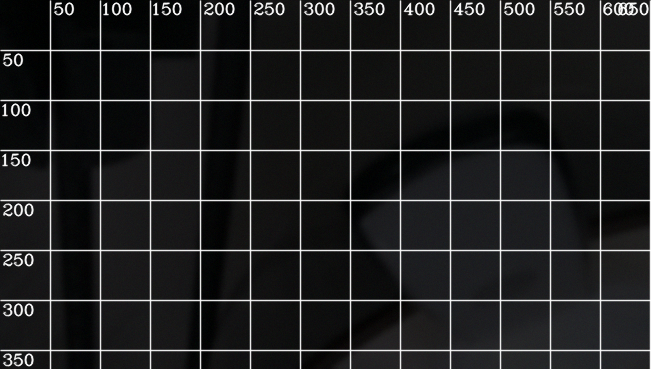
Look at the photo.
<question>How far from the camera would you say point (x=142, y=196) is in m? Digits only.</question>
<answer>0.156</answer>
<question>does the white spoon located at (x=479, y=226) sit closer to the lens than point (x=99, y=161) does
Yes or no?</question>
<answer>yes</answer>
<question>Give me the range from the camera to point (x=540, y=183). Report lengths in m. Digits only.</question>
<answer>0.067</answer>
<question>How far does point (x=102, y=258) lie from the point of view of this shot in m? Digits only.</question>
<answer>0.159</answer>
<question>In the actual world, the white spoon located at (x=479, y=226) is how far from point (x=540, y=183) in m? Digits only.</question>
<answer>0.006</answer>
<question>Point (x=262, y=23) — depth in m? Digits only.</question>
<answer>0.141</answer>
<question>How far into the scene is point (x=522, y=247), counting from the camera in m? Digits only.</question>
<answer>0.073</answer>
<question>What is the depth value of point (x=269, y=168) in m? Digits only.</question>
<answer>0.158</answer>
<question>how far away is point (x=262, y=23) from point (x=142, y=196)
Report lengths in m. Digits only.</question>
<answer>0.043</answer>
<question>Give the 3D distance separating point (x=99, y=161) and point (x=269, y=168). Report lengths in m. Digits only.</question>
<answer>0.065</answer>
